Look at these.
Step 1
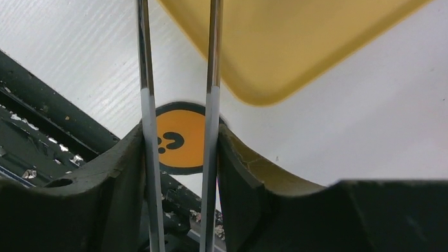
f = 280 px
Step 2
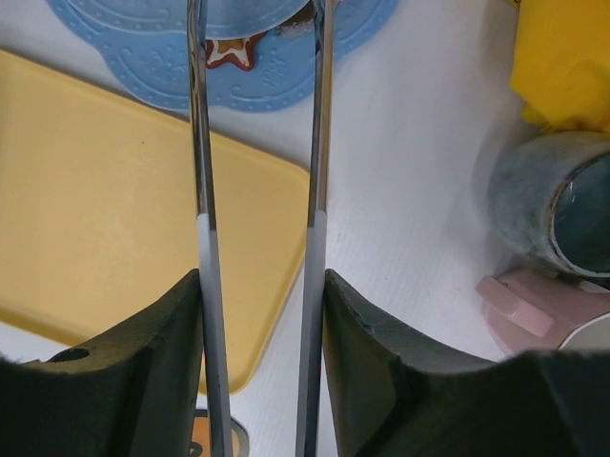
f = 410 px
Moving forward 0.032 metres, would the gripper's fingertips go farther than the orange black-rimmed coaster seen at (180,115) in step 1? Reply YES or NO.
NO
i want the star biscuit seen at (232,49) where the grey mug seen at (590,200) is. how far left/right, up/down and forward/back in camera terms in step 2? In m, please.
0.271 right, 0.107 down and 0.016 forward
